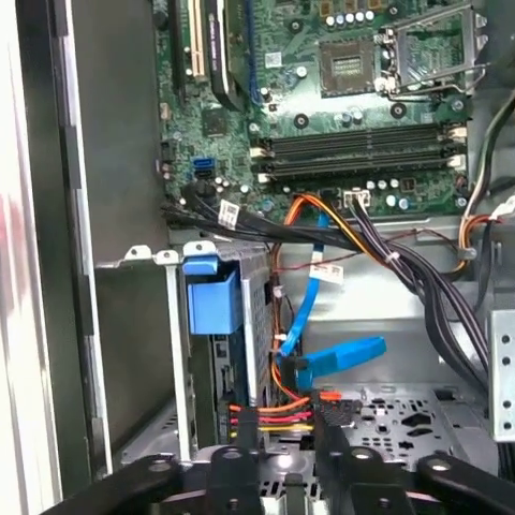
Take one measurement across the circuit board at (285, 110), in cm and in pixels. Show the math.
Physical size ~ 24.5 cm
Opposite edges: (160, 110), (468, 110)
Size in the image = 468 - 160 = 308 px
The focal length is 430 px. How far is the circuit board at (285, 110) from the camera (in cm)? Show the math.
Distance from the camera = focal length * physical size / size in the image = 430 * 24.5 / 308 = 34.2 cm
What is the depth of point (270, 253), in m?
0.30
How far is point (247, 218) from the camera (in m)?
0.28
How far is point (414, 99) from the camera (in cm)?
32.5
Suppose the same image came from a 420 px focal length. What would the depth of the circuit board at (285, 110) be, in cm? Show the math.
Distance from the camera = focal length * physical size / size in the image = 420 * 24.5 / 308 = 33.4 cm
